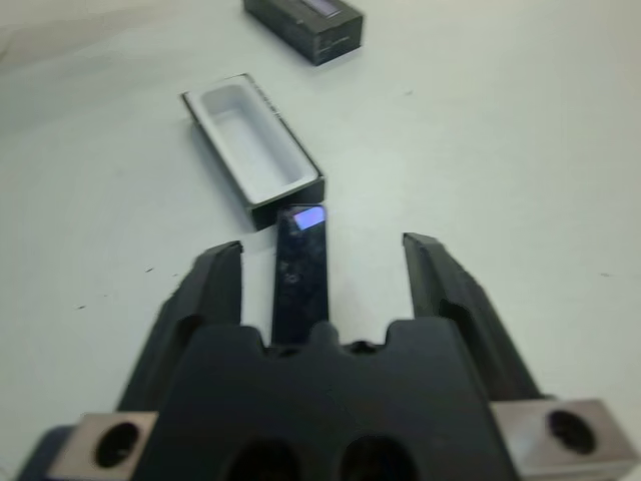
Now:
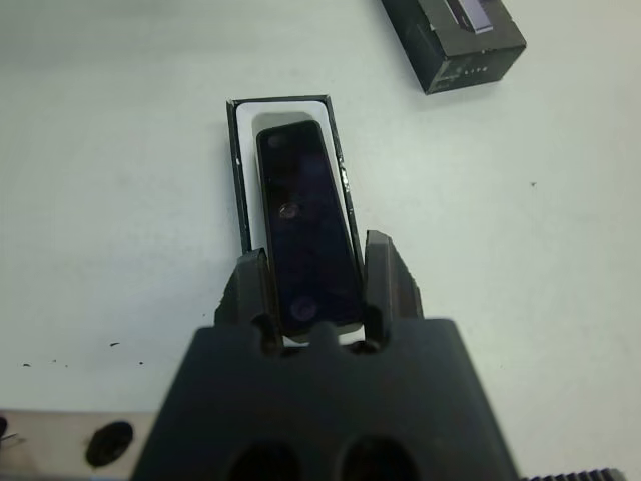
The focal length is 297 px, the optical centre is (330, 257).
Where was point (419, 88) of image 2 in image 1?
[309, 64]
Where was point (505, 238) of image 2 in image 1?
[404, 129]
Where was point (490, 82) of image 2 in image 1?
[355, 49]
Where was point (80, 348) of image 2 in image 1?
[121, 279]
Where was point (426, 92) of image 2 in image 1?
[314, 64]
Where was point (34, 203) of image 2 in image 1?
[55, 203]
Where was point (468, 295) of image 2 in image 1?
[392, 166]
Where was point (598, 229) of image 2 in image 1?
[466, 107]
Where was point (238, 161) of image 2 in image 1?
[201, 126]
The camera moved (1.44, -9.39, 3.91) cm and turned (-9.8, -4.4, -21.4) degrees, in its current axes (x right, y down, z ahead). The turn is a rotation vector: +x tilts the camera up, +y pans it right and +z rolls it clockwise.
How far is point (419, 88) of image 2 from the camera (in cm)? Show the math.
In image 1: (309, 64)
Lens distortion: small
Corrected for the turn = (309, 64) rotated by (9.8, 4.4, 21.4) degrees = (423, -8)
Parallax in y = -8 - 88 = -96 px
Pixels from centre = -8 - 257 = -265 px
Depth = (focal length * move down - pixels from centre * move ahead) / parallax = (297 * (-9.39) - (-265) * 3.91) / (-96) = (-2788.83 - (-1036.15)) / (-96) = -1752.68 / (-96) = 18.3 cm
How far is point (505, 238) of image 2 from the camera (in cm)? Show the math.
In image 1: (404, 129)
Lens distortion: small
Corrected for the turn = (404, 129) rotated by (9.8, 4.4, 21.4) degrees = (493, 106)
Parallax in y = 106 - 238 = -132 px
Pixels from centre = 106 - 257 = -151 px
Depth = (focal length * move down - pixels from centre * move ahead) / parallax = (297 * (-9.39) - (-151) * 3.91) / (-132) = (-2788.83 - (-590.41)) / (-132) = -2198.42 / (-132) = 16.7 cm
